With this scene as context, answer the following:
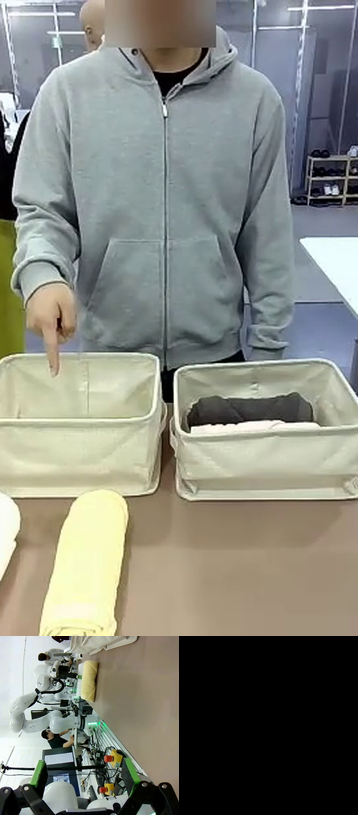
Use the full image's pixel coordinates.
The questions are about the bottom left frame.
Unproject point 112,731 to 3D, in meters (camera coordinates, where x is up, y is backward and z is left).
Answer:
(-0.022, -0.506, -0.088)

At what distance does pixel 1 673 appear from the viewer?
4.495m

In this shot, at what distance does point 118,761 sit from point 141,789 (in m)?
0.621

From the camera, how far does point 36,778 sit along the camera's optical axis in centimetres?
10.4

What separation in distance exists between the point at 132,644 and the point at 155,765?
342 mm

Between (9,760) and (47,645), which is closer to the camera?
(9,760)

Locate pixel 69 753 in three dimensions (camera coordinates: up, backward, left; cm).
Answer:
(-29.9, -144.6, 21.7)

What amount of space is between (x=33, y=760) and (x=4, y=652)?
4.538 meters

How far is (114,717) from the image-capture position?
1.617 ft

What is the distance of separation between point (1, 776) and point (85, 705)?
327.3 cm

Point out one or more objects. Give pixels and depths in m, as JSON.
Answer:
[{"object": "table", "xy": [160, 710], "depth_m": 0.260}, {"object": "yellow towel", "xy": [89, 680], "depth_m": 0.679}]

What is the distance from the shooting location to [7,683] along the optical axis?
472.9 centimetres

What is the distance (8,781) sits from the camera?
3.129 metres

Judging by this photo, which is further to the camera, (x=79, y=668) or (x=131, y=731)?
(x=79, y=668)

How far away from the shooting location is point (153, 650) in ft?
0.864

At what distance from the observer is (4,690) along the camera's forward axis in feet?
15.658

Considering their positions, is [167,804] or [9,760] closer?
[167,804]

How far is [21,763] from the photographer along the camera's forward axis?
12.723 ft
